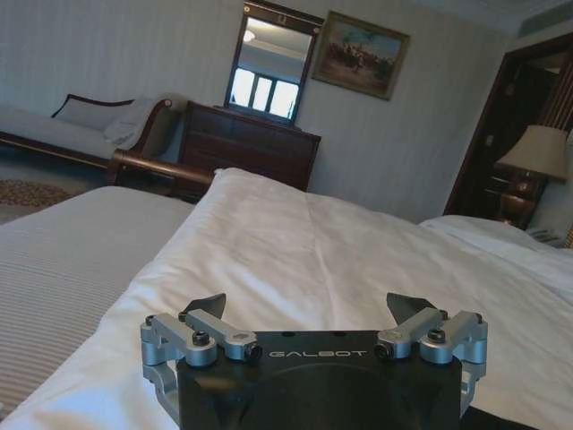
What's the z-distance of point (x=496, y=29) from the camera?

3.33 meters

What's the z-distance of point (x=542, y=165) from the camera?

2.21 meters

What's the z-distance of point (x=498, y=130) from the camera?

3.40 meters

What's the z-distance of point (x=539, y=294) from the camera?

0.98 meters

